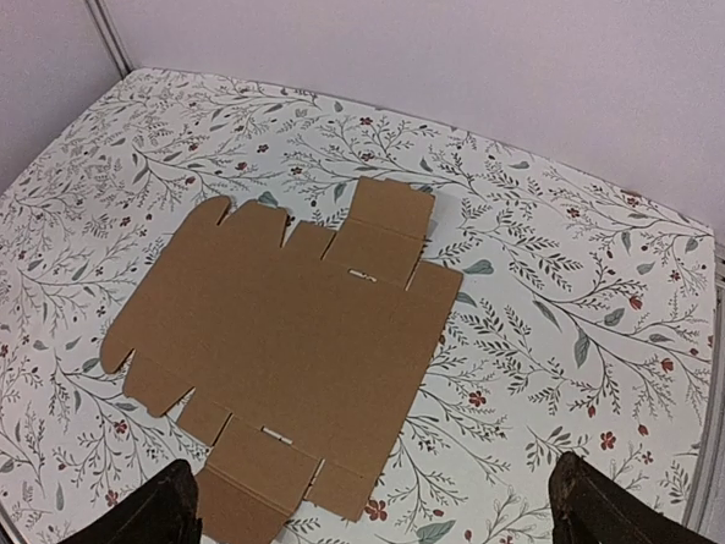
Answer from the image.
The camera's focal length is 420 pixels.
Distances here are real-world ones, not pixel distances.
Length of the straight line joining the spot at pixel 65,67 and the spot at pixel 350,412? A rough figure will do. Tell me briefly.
About 0.88 metres, straight-line.

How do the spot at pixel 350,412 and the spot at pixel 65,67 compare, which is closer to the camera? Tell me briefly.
Should be the spot at pixel 350,412.

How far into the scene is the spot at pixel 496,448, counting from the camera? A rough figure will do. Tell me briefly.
Looks like 0.31 metres.

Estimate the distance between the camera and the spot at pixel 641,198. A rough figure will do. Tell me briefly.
Depth: 0.44 metres.

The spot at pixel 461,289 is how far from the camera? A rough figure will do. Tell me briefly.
Maybe 0.40 metres.

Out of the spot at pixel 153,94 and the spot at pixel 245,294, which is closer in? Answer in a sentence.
I'd say the spot at pixel 245,294.

